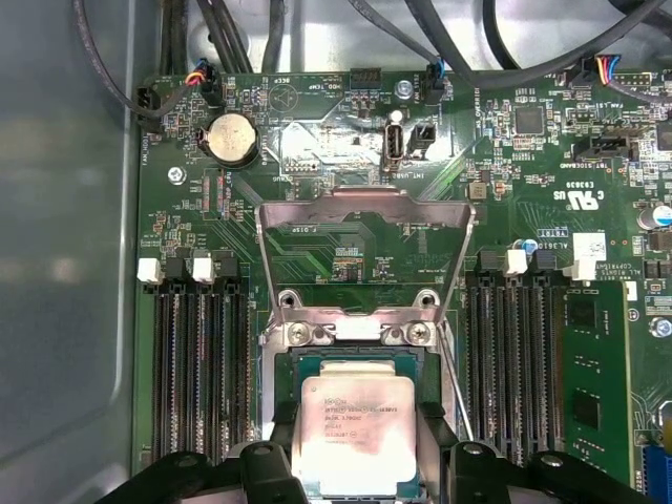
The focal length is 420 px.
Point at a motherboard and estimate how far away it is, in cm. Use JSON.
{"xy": [557, 165], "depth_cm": 17.0}
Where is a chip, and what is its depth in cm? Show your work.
Position in the image: (528, 116)
Opposite edges: (516, 121), (543, 120)
Apparent span = sqrt((543 - 516)^2 + (121 - 120)^2) = 27 px
Real span: about 1.1 cm
Distance from the camera = focal length * real span / apparent span = 420 * 1.1 / 27 = 17.1 cm
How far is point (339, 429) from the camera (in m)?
0.156
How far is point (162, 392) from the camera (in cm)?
16.5
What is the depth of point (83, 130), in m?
0.140
